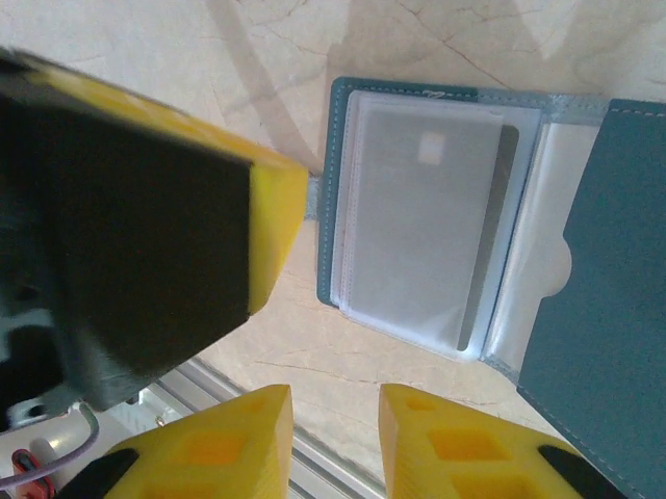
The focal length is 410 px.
distance from the grey credit card located at (427, 230) to the small teal bifold card holder located at (593, 282) is roughly 56 mm
Relative to the camera, the grey credit card located at (427, 230) is deeper than the small teal bifold card holder located at (593, 282) by 27 mm.
From where the picture was taken, the point at (512, 221) is about 138 mm away.
The picture puts the point at (309, 281) at a depth of 208 mm.
The point at (432, 181) is at a depth of 146 mm.
From the look of it, the point at (245, 307) is 91 mm from the camera.
